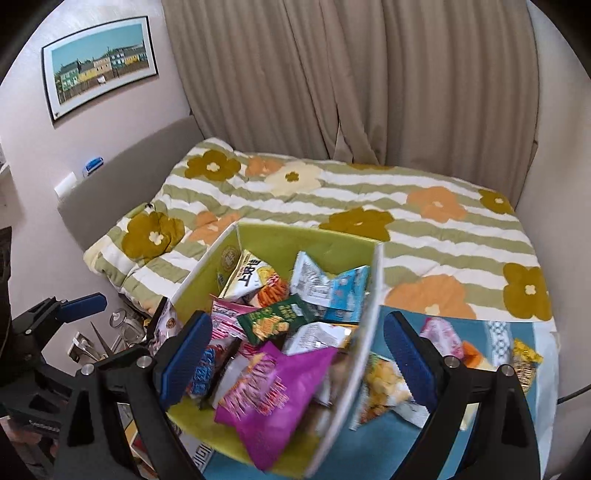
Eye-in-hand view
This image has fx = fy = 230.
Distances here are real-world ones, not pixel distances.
What distance is there between the point at <289, 130> and the point at <366, 397>?
Answer:
54.2 inches.
Report the point-to-point distance between the point at <327, 227> and the point at <429, 257>.
Answer:
14.2 inches.
How far is the point at <139, 267> from the point at <444, 134>?
Answer:
62.2 inches.
Report the depth value at the point at <139, 267>.
Answer:
29.0 inches.
Does the point at <429, 257> fall at a range of less than 40 inches from the camera? True or false?
Answer:
True.
quick q: the point at <289, 130> farther from cam than the point at <327, 227>? True or false?
Answer:
True.
which is nearer, the point at <366, 397> or the point at <435, 148>
Answer:
The point at <366, 397>.
